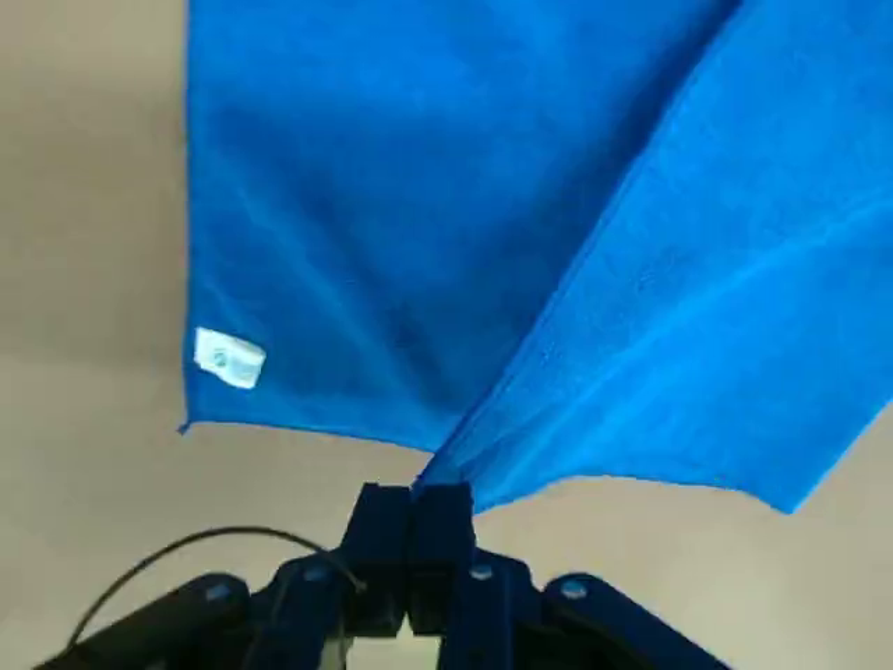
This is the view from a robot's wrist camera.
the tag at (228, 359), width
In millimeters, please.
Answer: It's about 33 mm across.
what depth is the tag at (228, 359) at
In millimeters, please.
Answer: Approximately 263 mm.
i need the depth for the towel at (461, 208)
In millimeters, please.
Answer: Close to 241 mm.
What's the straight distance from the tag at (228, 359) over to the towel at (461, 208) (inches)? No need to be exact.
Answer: Looks like 5 in.
